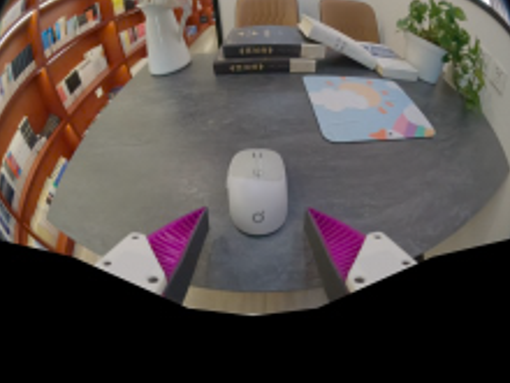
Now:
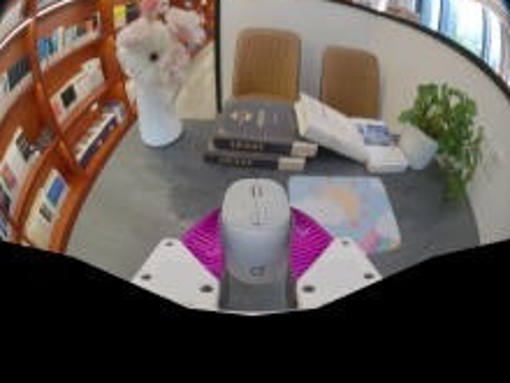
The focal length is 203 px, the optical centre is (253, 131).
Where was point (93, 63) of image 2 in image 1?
[96, 51]
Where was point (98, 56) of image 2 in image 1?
[100, 44]
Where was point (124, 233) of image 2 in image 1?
[125, 143]
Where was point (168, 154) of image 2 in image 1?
[177, 76]
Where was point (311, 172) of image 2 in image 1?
[324, 73]
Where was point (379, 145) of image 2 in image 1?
[386, 57]
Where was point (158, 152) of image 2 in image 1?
[167, 77]
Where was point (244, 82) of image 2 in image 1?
hidden
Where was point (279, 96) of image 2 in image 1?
hidden
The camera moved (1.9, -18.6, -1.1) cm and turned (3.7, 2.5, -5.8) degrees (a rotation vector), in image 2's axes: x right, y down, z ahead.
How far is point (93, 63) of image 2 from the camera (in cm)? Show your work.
Same point in image 1: (96, 51)
Lens distortion: too large to triangulate
Depth by eye ≈ 125.9 cm
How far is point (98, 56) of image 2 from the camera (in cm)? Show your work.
Same point in image 1: (100, 44)
Lens distortion: too large to triangulate
Depth by eye ≈ 135.6 cm
